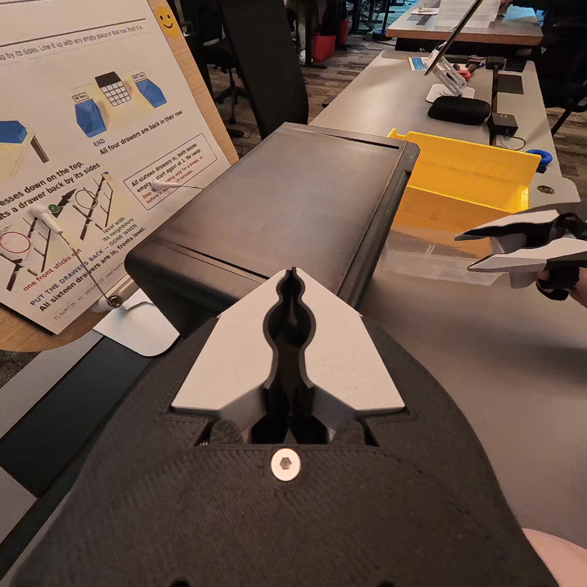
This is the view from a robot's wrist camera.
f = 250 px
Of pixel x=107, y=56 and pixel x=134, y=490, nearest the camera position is pixel x=134, y=490.
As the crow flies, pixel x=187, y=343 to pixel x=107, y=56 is 30.2 centimetres.
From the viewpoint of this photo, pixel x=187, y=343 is 8.5 centimetres away.
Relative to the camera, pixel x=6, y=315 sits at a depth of 19.3 centimetres.
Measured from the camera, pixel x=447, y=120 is 87.8 centimetres away.
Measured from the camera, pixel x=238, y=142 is 227.1 centimetres away.
